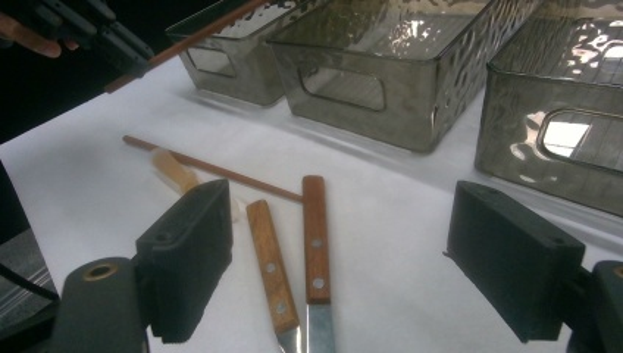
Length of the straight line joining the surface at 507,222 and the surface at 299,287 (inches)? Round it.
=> ~5 inches
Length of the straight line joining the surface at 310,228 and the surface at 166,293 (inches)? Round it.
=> ~6 inches
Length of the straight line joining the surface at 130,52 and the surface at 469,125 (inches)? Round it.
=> ~11 inches
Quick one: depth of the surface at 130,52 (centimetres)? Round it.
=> About 27 centimetres from the camera.
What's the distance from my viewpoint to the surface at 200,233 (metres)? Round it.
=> It's roughly 0.08 metres from the lens.
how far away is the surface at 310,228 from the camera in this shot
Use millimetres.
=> About 205 millimetres from the camera.
